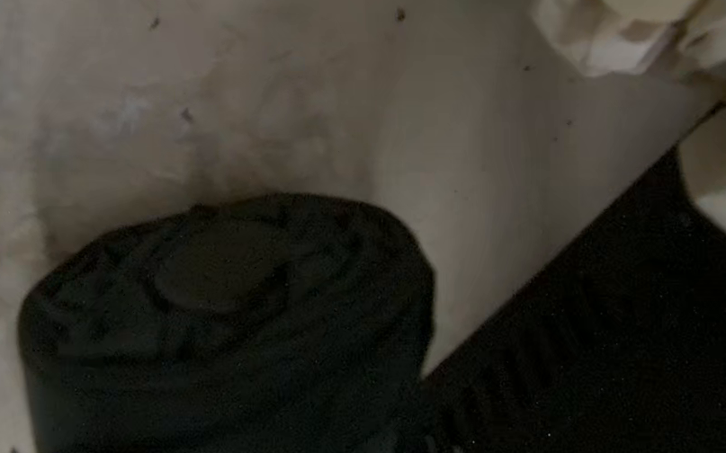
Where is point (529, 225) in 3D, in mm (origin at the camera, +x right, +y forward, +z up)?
(36, 167, 1)

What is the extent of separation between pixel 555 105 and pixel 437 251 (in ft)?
0.134

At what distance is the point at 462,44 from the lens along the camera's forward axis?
0.434 feet

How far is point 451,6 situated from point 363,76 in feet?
0.075

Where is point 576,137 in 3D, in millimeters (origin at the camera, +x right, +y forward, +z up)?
(46, 166, 21)

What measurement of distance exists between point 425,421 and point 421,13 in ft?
0.282

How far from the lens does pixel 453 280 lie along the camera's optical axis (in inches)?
6.17

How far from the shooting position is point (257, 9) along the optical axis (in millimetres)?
99

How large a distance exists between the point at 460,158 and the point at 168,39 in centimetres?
7.3

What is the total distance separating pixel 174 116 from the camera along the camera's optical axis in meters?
0.095

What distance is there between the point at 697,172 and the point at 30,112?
4.08 inches

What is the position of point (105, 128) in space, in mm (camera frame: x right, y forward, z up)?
(-40, 88, 14)

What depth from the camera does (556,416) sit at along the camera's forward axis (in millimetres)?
151

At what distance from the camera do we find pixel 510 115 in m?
0.149

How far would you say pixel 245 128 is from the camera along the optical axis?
0.105 metres

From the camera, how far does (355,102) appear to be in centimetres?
12.0

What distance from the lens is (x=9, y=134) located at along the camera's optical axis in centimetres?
7.8

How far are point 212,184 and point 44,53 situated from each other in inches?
1.46
